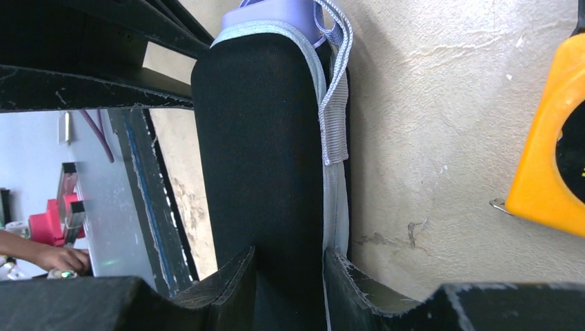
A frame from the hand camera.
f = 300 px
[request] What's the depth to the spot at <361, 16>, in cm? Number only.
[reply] 14.9
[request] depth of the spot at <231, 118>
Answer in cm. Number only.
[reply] 13.8
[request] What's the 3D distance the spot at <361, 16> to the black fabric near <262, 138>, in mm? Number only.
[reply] 81
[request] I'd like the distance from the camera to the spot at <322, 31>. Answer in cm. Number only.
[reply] 12.6
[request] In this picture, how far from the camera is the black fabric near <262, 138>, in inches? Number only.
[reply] 5.1
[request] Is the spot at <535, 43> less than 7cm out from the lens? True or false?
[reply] False.
